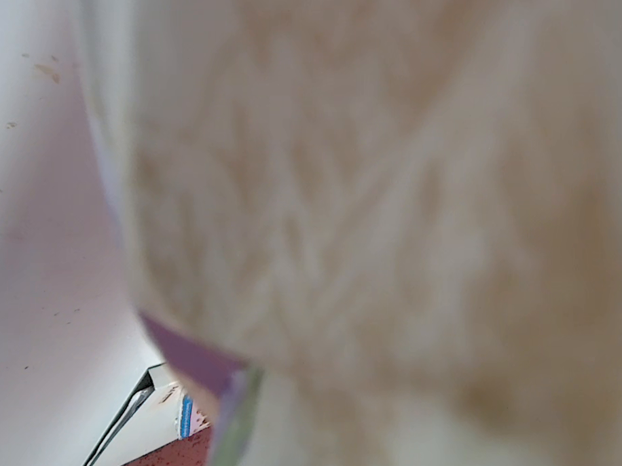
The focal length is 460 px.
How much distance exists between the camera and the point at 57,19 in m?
0.180

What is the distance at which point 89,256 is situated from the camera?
0.288 m

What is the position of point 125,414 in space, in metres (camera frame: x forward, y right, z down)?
(0.490, -0.183, 0.171)

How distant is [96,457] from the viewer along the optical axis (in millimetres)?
542

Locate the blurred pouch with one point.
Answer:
(501, 188)

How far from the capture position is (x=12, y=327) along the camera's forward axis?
300 mm

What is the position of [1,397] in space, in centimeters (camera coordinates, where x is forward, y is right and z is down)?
(35.2, -21.4, 10.8)

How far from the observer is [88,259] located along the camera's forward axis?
0.945 feet

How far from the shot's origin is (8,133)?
0.205m

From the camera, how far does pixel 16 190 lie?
22.9 cm

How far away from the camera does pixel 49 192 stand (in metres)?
0.238
